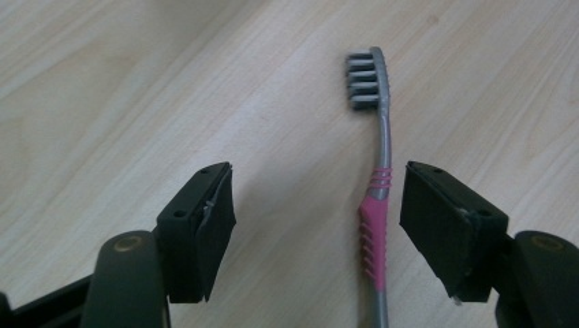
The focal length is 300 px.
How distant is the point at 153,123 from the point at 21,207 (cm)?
6.4 centimeters.
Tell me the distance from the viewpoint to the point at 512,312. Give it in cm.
6.1 centimeters.
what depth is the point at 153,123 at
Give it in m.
0.133 meters.
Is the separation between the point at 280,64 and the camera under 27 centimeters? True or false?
True.
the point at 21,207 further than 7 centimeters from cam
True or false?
True.
